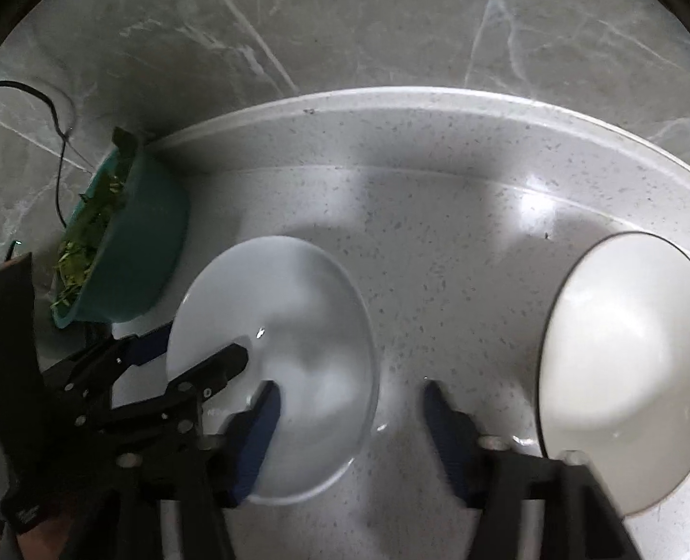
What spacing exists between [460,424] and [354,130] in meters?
0.14

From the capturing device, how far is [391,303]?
13.9 centimetres

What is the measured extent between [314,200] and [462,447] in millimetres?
152

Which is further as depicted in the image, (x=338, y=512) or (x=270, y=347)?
(x=270, y=347)

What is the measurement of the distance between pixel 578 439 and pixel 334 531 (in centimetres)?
13.0

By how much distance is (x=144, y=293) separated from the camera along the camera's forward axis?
190 millimetres

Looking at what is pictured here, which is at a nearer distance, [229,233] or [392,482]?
[392,482]

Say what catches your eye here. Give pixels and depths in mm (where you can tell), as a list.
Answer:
- colander (134,248): 163 mm
- bowl (635,363)
- plate (272,363): 151 mm

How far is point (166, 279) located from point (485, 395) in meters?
0.23

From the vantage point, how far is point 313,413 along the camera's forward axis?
5.19 inches

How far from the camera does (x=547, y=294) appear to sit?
0.11 meters

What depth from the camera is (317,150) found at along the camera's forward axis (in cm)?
16.7

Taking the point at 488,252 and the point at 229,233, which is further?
the point at 229,233

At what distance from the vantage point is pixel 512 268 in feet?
0.40

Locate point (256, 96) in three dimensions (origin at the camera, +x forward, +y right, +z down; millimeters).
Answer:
(140, -51, -108)

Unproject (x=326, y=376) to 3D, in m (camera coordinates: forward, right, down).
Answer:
(0.137, -0.009, 0.047)

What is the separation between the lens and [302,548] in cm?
11.2

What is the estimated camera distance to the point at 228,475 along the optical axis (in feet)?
0.20
